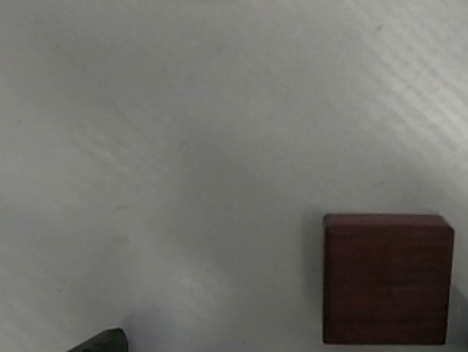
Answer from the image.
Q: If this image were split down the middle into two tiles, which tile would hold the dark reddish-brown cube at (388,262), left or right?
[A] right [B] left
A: A
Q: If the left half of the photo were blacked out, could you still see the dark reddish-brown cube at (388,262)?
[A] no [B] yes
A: B
